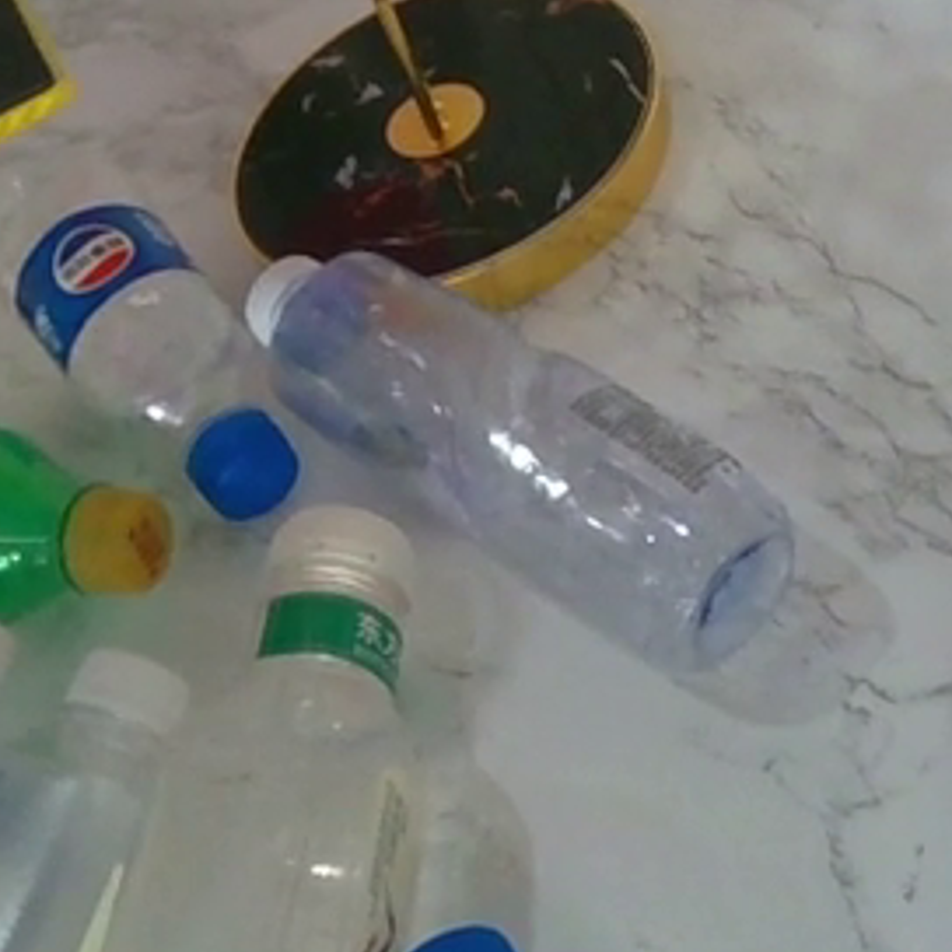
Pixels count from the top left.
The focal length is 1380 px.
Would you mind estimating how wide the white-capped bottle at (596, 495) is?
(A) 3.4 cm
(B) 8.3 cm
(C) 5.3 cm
C

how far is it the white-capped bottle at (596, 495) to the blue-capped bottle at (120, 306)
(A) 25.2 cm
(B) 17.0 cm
B

